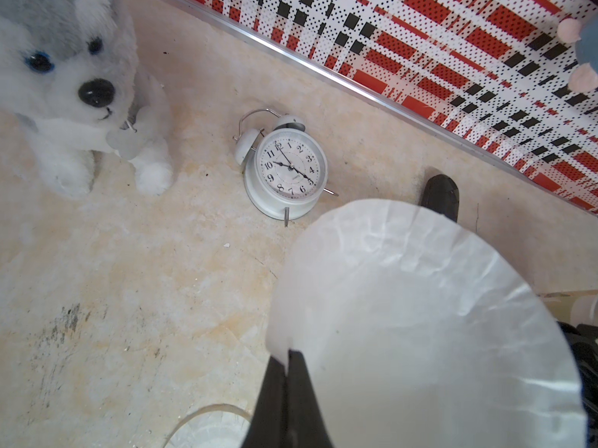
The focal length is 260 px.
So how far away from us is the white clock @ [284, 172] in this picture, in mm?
344 mm
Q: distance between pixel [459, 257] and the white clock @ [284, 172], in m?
0.245 m
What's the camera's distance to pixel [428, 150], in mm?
507 mm
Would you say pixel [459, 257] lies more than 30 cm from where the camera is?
No
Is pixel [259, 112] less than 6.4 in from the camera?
No
